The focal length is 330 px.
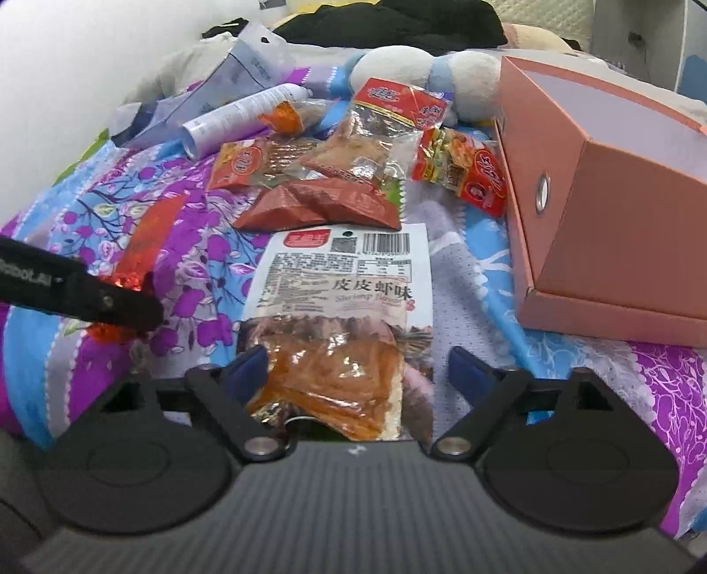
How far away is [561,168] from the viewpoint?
0.416ft

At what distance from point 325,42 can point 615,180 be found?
0.74 m

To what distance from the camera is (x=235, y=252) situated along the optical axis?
0.23 meters

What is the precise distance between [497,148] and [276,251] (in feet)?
0.80

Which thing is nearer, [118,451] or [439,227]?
[118,451]

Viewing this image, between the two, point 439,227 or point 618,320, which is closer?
point 618,320

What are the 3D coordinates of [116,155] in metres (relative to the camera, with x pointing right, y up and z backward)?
(-0.402, 0.195, -0.407)

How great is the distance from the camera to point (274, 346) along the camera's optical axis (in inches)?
6.38

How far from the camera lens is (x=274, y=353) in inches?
6.23

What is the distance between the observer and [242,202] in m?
0.28

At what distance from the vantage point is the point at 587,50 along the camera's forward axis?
122.9 centimetres

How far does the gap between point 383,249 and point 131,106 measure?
1.516 feet

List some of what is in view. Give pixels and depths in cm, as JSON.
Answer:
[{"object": "white shrimp-flavour snack bag", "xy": [345, 318], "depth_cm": 17.4}, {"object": "open pink box", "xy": [609, 194], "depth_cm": 10.8}]

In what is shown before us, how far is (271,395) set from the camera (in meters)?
0.14

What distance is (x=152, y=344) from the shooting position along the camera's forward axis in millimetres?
171

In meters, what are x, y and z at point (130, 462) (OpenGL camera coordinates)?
(-0.043, -0.035, -0.042)

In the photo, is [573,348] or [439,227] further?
[439,227]

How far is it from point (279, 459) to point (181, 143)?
46.4 cm
